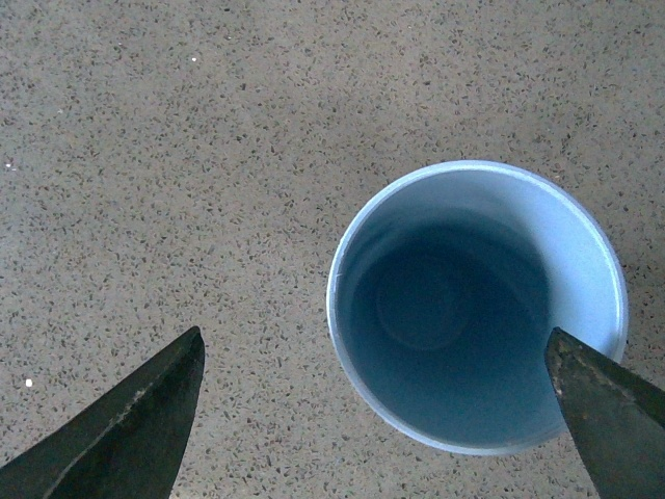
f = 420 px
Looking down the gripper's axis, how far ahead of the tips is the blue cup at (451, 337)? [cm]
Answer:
approximately 8.2cm
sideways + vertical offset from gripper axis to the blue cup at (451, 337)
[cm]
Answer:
5.1cm to the right, then 6.9cm down
